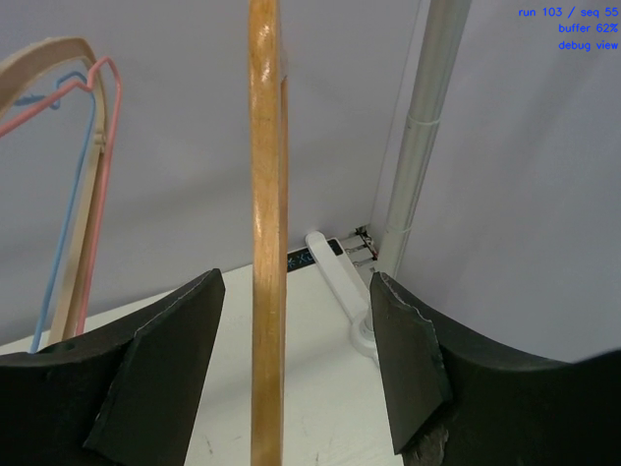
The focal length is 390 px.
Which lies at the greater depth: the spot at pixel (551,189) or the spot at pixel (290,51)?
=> The spot at pixel (290,51).
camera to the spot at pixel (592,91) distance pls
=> 0.276 meters.
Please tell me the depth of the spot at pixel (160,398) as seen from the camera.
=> 0.091 meters.
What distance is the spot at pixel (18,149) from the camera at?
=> 0.355 meters.
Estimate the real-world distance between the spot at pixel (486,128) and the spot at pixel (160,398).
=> 0.376 meters.
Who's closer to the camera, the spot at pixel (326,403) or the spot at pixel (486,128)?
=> The spot at pixel (486,128).
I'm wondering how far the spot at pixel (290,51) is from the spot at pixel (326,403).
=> 0.414 meters.
